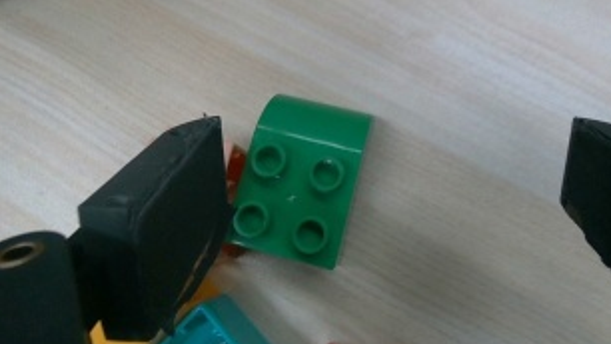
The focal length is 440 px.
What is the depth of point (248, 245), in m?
0.116
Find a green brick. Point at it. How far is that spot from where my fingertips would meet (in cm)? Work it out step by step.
Where the fingertips would meet: at (391, 135), depth ≈ 11.2 cm
Green brick: at (300, 181), depth ≈ 11.9 cm
Forward = object depth − fingertip depth = 11.9 − 11.2 = 0.7 cm
Right of the fingertips ≈ -2.4 cm
Down from the fingertips ≈ 1.3 cm
Distance = √(forward² + right² + down²) = √(0.7² + (-2.4)² + 1.3²) = 2.8 cm
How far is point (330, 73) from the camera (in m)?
0.149
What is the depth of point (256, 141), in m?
0.122
